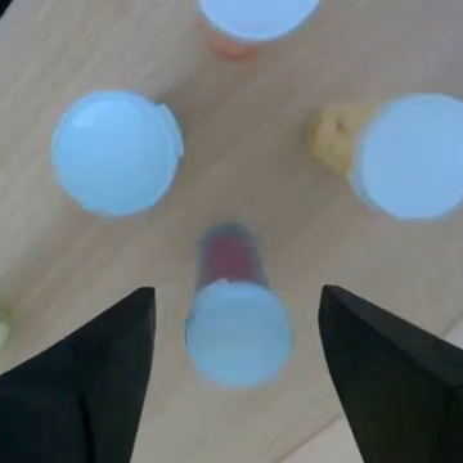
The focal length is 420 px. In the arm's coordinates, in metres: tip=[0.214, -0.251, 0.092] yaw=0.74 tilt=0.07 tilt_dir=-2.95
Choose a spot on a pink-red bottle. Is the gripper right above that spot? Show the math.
Pink-red bottle: pixel (234, 323)
Spot straight below the gripper: (239, 304)
Error right in the picture ~ -0.001 m
Error up in the picture ~ 0.001 m
Picture right, in the arm's axes = (cos(yaw), sin(yaw)) = (cos(0.74), sin(0.74)) = (0.738, 0.674)
Picture up, in the arm's axes = (-sin(yaw), cos(yaw)) = (-0.674, 0.738)
Move = error right * picture right + error up * picture up = -0.001 * (0.738, 0.674) + 0.001 * (-0.674, 0.738) = (-0.001, 0.000) m
Goal = tip + move = (0.214, -0.251) + (-0.001, 0.000) = (0.213, -0.251) m
Distance to move = sqrt((-0.001)**2 + 0.000**2) = 0.001 m
Lined up (within 0.02 m)? 0.001 < 0.02, so yes
